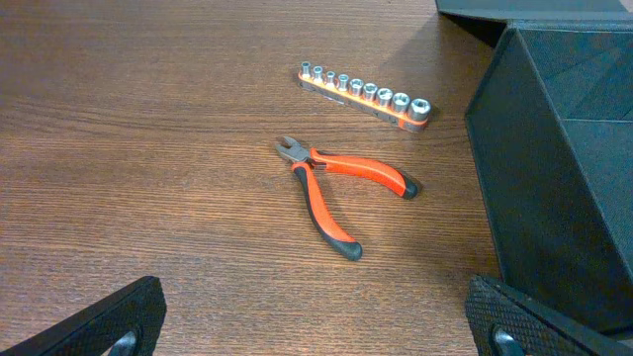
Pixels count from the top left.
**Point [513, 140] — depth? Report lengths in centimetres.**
Around 20.7 centimetres.

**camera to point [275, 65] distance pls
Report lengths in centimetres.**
Around 31.4 centimetres.

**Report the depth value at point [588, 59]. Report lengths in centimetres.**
Around 21.4 centimetres.

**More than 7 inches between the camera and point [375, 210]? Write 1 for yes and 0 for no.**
1

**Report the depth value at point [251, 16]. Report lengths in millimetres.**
Around 363 millimetres.

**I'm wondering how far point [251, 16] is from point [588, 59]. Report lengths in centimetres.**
Around 31.6 centimetres.

